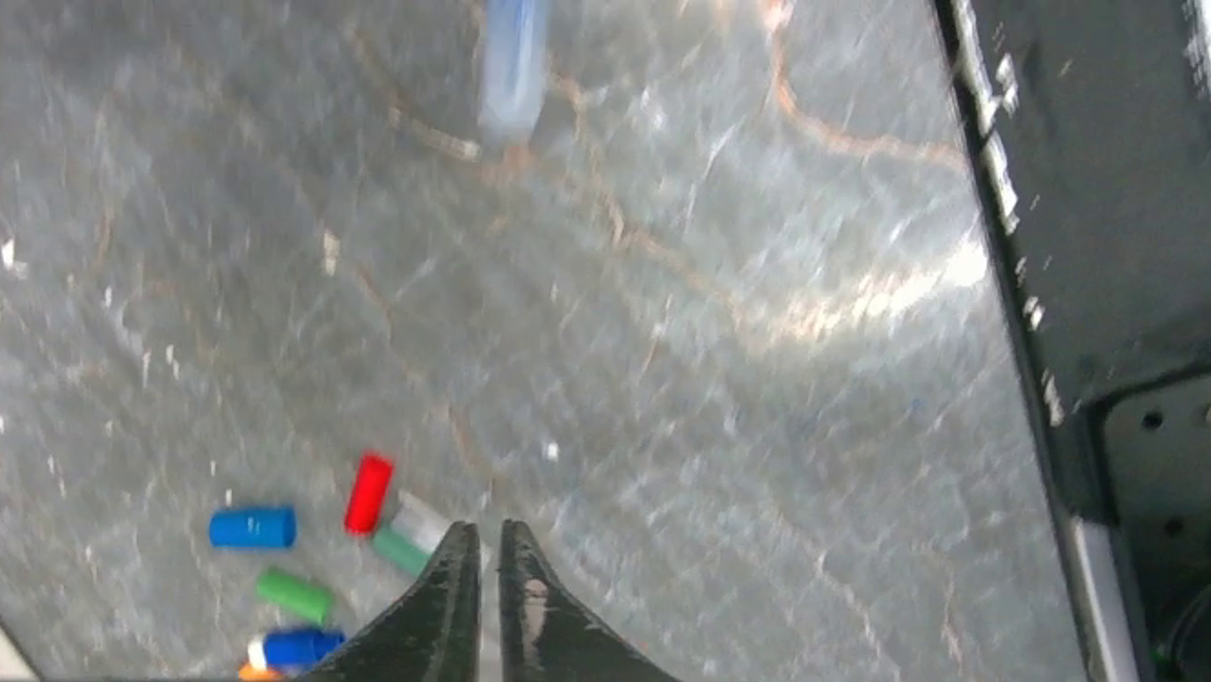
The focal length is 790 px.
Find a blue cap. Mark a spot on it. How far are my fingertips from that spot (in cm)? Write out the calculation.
Where the fingertips would meet: at (488, 539), depth ≈ 14.9 cm
Blue cap: at (243, 527), depth ≈ 30.7 cm
Forward = object depth − fingertip depth = 30.7 − 14.9 = 15.8 cm
Right of the fingertips ≈ -9.8 cm
Down from the fingertips ≈ 1.6 cm
Distance = √(forward² + right² + down²) = √(15.8² + (-9.8)² + 1.6²) = 18.7 cm
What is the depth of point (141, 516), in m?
0.326
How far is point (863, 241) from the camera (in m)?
0.262
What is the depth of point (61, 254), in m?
0.298
